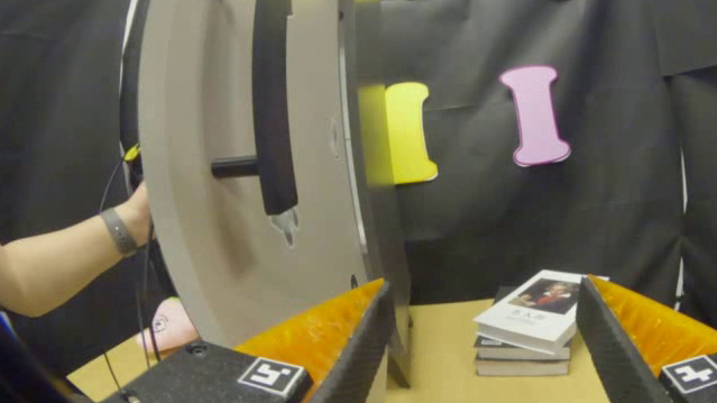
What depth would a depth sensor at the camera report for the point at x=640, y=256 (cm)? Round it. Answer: Somewhere near 82 centimeters.
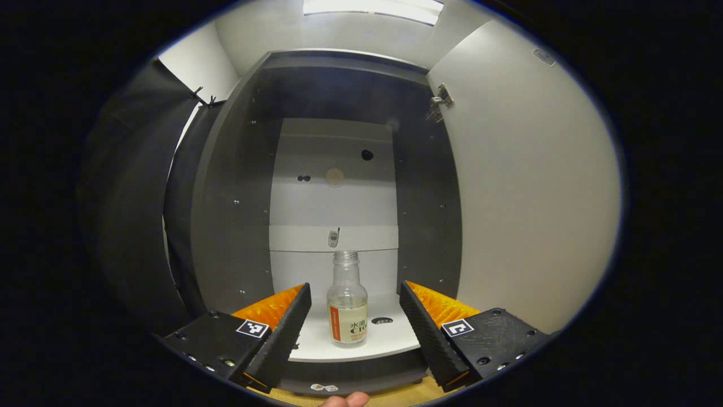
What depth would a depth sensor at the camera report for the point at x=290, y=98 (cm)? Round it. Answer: Somewhere near 36 centimeters.
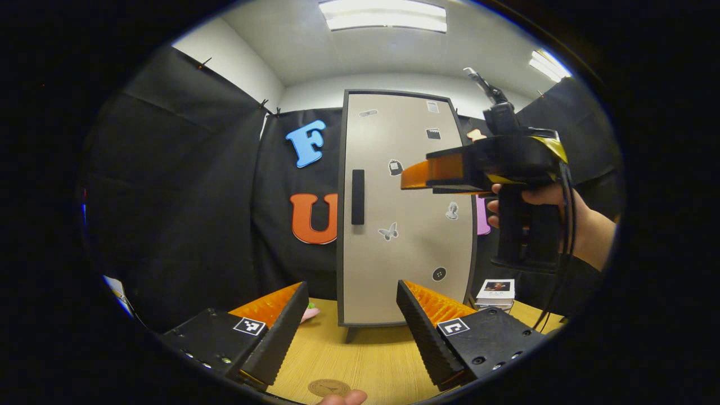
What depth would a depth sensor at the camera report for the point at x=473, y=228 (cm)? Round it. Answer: Somewhere near 43 centimeters.
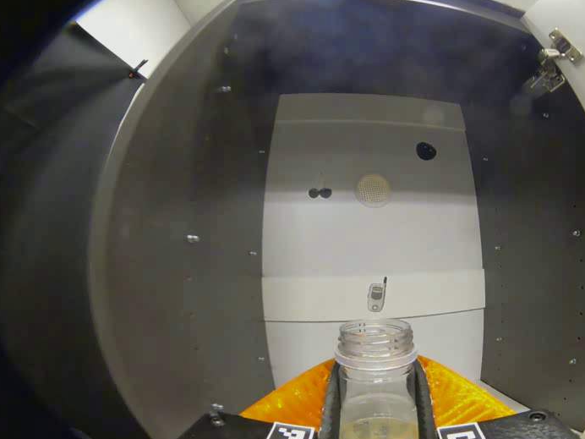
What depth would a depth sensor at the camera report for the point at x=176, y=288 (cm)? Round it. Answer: Somewhere near 18 centimeters.
